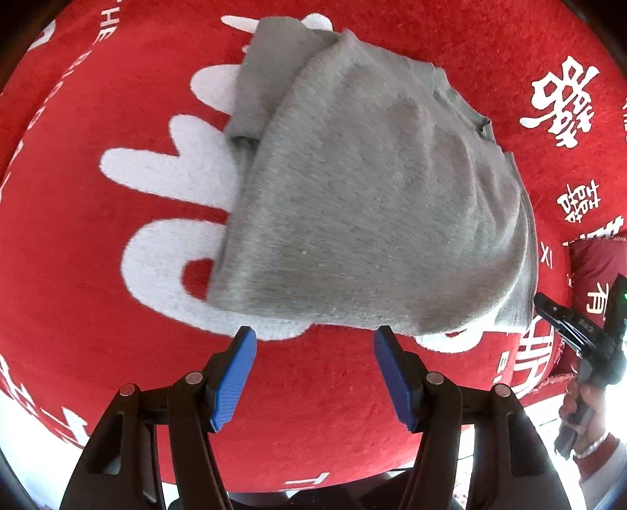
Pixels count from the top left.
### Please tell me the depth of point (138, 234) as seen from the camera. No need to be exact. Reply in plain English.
The camera is 12 cm from point (138, 234).

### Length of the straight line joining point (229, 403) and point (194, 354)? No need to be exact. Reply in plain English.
Approximately 8 cm.

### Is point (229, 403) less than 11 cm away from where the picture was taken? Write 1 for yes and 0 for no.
1

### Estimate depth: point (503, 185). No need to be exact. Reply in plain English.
Point (503, 185) sits about 26 cm away.

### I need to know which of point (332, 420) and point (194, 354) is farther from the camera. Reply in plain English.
It would be point (332, 420).

